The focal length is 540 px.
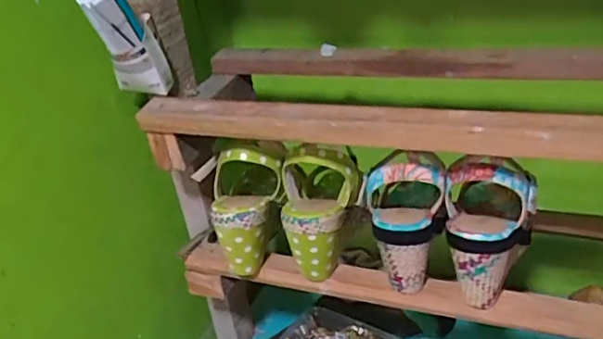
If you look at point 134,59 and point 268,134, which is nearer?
point 268,134

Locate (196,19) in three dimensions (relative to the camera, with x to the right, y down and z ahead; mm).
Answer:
(-151, -214, 776)

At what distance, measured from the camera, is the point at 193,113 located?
55.5 centimetres

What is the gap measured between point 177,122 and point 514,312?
1.257ft

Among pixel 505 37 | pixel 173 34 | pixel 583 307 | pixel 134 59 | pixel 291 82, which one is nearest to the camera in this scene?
pixel 583 307

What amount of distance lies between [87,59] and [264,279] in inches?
12.84

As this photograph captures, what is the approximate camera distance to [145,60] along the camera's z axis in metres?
0.569

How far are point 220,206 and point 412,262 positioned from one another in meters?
0.205

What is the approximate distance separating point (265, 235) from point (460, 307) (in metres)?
0.217

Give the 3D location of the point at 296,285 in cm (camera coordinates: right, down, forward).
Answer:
(-0.6, 13.2, 61.5)

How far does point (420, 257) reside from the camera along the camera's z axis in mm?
524

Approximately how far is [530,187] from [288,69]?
0.322 meters

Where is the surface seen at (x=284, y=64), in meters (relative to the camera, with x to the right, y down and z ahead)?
(-0.021, -0.131, 0.673)

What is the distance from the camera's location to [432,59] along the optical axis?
1.980 ft

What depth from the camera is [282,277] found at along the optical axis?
2.030 feet

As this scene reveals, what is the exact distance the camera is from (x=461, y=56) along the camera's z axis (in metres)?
0.602

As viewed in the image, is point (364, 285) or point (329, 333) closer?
point (364, 285)

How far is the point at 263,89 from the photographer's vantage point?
861 millimetres

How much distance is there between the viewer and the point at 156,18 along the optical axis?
1.941 feet

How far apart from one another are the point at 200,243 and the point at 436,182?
0.314 meters

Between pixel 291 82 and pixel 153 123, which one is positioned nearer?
pixel 153 123

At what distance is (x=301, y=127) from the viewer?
1.629 ft

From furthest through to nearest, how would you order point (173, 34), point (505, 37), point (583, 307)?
point (505, 37) > point (173, 34) > point (583, 307)
